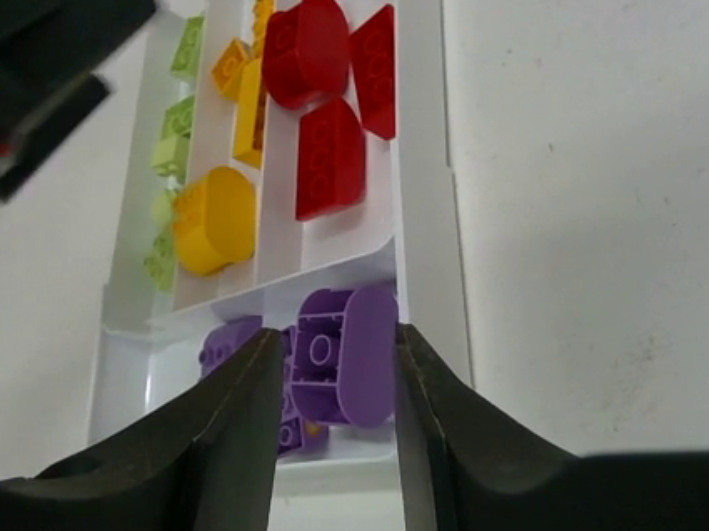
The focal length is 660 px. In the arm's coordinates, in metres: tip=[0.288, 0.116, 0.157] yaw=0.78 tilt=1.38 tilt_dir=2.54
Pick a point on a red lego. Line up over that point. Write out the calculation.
Red lego: pixel (329, 132)
Spot straight below the gripper: (607, 420)
Offset right in the picture ≈ -0.109 m
Offset up in the picture ≈ 0.160 m
Picture right, in the arm's axes = (cos(yaw), sin(yaw)) = (cos(0.78), sin(0.78)) = (0.711, 0.703)
Picture up, in the arm's axes = (-sin(yaw), cos(yaw)) = (-0.703, 0.711)
Move = offset right × picture right + offset up × picture up = -0.109 × (0.711, 0.703) + 0.160 × (-0.703, 0.711) = (-0.190, 0.037) m
Target = tip + move = (0.288, 0.116) + (-0.190, 0.037) = (0.098, 0.153) m
Length of the move = √((-0.190)² + 0.037²) = 0.194 m
Lined up before the move (within 0.02 m)? 0.194 ≥ 0.02, so no
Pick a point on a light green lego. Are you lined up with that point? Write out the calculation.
Light green lego: pixel (184, 65)
Spot straight below the gripper: (607, 420)
Offset right in the picture ≈ -0.259 m
Offset up in the picture ≈ 0.290 m
Picture right, in the arm's axes = (cos(yaw), sin(yaw)) = (cos(0.78), sin(0.78)) = (0.711, 0.703)
Picture up, in the arm's axes = (-sin(yaw), cos(yaw)) = (-0.703, 0.711)
Move = offset right × picture right + offset up × picture up = -0.259 × (0.711, 0.703) + 0.290 × (-0.703, 0.711) = (-0.388, 0.024) m
Target = tip + move = (0.288, 0.116) + (-0.388, 0.024) = (-0.100, 0.140) m
Length of the move = √((-0.388)² + 0.024²) = 0.389 m
Lined up (within 0.02 m)? 0.389 ≥ 0.02, so no
